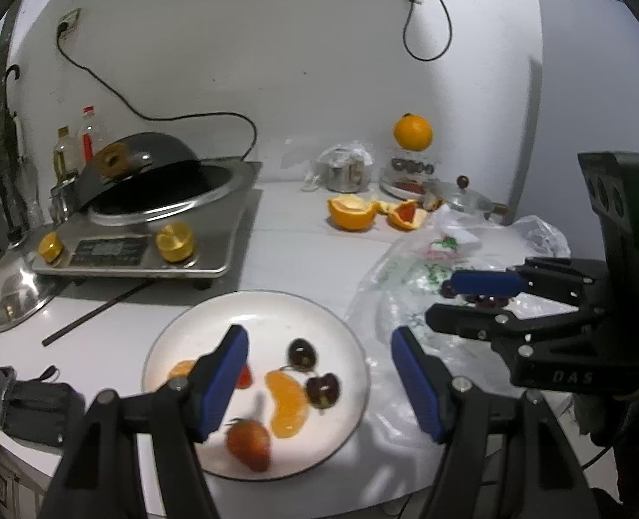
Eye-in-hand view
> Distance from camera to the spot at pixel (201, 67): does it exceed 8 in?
Yes
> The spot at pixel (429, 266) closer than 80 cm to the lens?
Yes
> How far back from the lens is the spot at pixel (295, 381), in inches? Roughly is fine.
8
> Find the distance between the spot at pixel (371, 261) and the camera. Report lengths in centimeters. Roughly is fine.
39
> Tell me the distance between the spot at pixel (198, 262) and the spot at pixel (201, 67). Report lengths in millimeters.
555
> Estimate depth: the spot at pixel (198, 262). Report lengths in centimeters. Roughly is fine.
25
